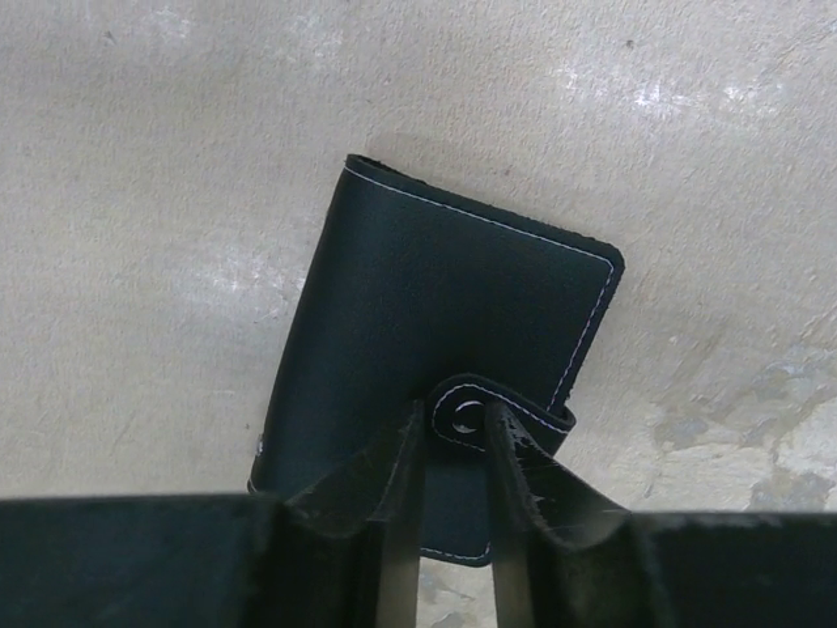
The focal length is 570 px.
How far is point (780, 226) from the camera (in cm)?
15.0
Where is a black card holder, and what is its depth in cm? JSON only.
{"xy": [455, 300], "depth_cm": 14.4}
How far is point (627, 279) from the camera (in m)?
0.157
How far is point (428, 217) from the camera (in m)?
0.137
